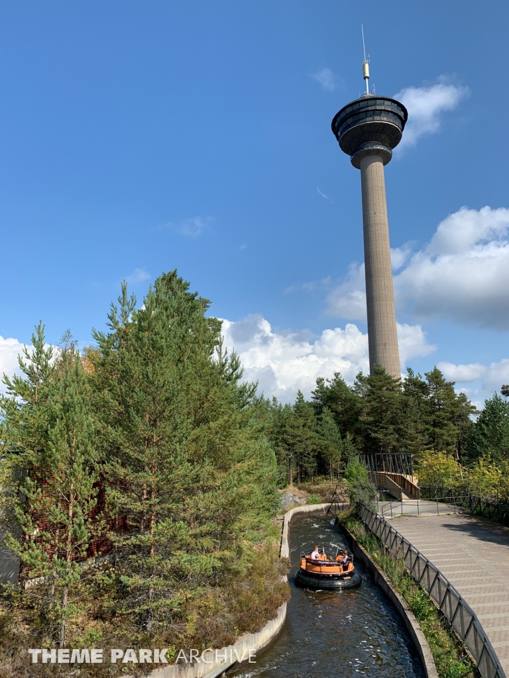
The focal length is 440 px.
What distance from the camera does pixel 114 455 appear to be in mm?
14602

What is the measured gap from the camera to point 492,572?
18.3 m

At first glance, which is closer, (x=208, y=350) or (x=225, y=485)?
(x=225, y=485)

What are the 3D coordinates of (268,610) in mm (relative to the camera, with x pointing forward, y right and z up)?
(16375, 509, -10168)

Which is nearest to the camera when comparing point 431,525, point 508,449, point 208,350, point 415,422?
point 208,350

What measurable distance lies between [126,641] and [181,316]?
12908 millimetres

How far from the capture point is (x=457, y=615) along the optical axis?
13.5 meters

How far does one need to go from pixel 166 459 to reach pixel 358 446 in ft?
165

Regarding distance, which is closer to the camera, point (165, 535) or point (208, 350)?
point (165, 535)

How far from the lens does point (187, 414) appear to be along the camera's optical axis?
16.0m

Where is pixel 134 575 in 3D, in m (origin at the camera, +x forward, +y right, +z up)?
(13.03, -3.57, -7.04)

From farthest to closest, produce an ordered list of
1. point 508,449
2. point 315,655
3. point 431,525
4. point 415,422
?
1. point 415,422
2. point 508,449
3. point 431,525
4. point 315,655

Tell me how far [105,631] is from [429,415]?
5183cm

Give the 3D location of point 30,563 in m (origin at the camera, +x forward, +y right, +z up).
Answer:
(10.61, -5.43, -5.46)

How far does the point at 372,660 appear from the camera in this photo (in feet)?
47.9

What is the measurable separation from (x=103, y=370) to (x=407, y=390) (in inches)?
2074

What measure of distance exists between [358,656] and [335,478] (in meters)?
41.8

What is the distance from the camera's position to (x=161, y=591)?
13539mm

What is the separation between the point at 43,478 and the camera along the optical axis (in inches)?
490

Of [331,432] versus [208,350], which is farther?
[331,432]

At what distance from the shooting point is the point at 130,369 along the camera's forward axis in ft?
44.0

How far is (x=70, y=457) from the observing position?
11.8 meters

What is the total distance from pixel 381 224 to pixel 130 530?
235 feet
